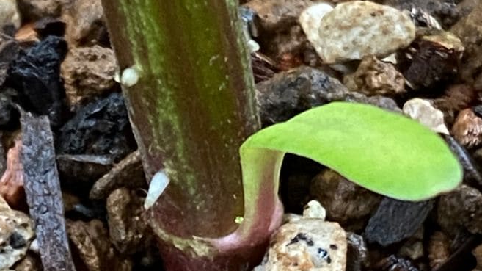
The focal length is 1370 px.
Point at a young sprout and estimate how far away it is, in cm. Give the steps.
Location: (353, 152)
Edge pixels: (241, 148), (455, 157)
Size in pixels = √((455 − 241)² + (157 − 148)²) = 214 px
True size ≈ 1.5 cm
Distance from the camera = focal length × true size ÷ size in pixels = 1370 × 1.5 ÷ 214 = 9.6 cm
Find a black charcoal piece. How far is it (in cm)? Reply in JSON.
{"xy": [47, 205], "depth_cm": 12.8}
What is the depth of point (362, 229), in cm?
12.6
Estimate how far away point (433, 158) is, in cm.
9.1
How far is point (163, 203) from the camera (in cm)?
11.8
